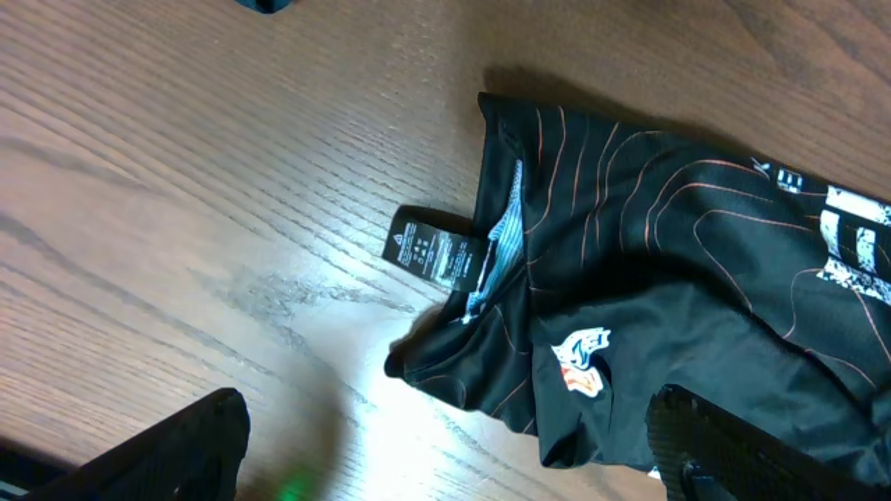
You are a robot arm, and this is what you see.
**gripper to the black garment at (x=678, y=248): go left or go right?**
Right

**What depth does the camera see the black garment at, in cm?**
Approx. 21.3 cm

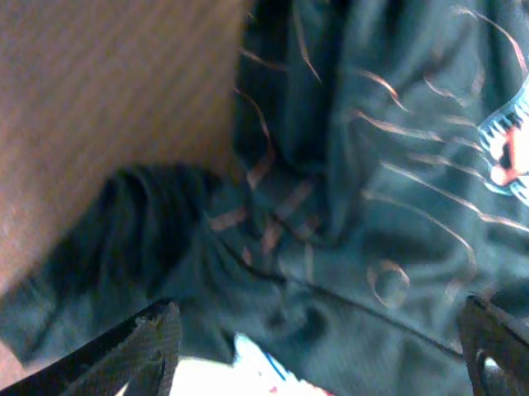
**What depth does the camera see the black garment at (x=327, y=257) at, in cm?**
Approx. 13.7 cm

